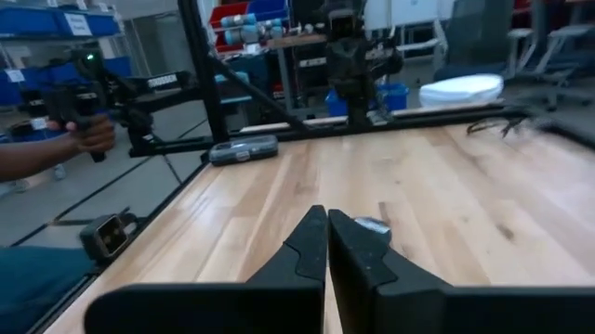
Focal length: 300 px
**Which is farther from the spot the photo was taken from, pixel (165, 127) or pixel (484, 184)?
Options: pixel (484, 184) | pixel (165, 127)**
pixel (165, 127)

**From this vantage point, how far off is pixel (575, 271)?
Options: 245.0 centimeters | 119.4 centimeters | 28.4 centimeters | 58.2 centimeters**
28.4 centimeters

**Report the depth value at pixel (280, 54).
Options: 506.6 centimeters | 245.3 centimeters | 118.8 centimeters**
245.3 centimeters

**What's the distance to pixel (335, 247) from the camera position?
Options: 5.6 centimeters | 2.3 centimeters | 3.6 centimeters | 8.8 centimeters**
8.8 centimeters

